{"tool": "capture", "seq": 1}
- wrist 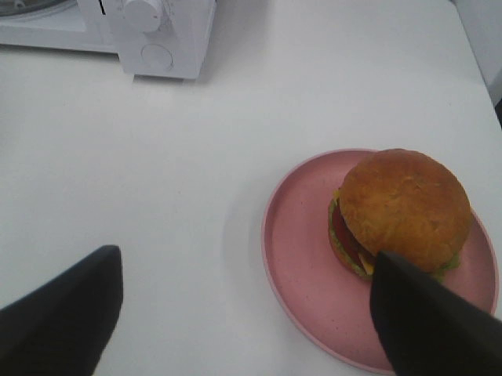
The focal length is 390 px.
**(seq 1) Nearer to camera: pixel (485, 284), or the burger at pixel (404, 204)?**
The burger at pixel (404, 204)

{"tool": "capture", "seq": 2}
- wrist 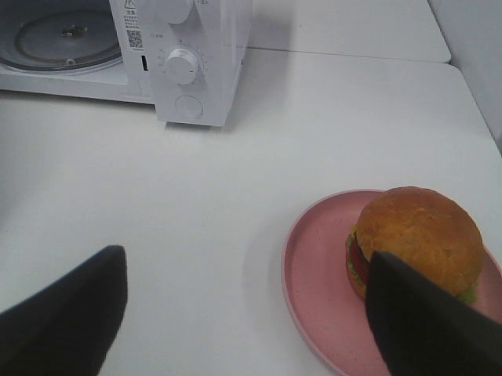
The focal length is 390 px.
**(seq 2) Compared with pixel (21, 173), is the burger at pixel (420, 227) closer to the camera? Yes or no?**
Yes

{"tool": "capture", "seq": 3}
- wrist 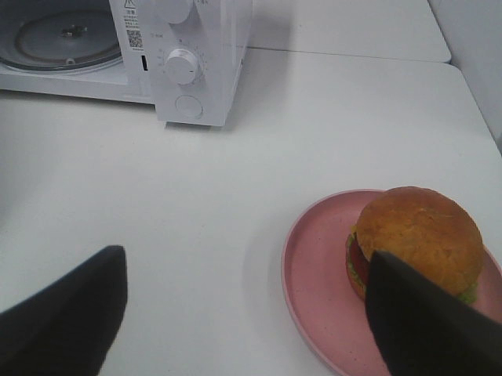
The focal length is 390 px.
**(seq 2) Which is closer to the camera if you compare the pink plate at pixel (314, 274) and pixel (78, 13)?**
The pink plate at pixel (314, 274)

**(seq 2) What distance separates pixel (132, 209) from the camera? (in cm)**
Approximately 44.1 centimeters

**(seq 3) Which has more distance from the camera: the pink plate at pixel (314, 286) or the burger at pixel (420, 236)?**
The pink plate

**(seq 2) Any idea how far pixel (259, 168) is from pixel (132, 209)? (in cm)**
Approximately 15.9 centimeters

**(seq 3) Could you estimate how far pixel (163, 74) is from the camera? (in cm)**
Approximately 47.4 centimeters

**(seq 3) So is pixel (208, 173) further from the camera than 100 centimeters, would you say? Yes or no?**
No

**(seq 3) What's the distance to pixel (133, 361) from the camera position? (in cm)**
Approximately 33.0 centimeters

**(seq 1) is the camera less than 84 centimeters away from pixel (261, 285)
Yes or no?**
Yes

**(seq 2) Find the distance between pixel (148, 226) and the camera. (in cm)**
Approximately 42.5 centimeters

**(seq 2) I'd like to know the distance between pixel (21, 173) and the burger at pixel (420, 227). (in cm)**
Approximately 44.6 centimeters

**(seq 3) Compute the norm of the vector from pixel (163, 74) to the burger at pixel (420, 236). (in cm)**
Approximately 33.5 centimeters

